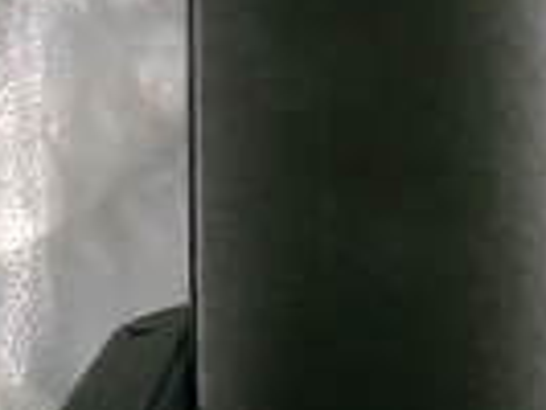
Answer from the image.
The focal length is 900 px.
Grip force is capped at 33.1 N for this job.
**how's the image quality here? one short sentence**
It's blurry and grainy, with little fine detail.

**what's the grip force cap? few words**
33.1 N

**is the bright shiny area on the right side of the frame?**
No, the bright shiny area is on the left side.

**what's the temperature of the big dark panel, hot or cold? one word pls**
Unknown

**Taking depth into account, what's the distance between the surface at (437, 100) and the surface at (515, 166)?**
1cm.

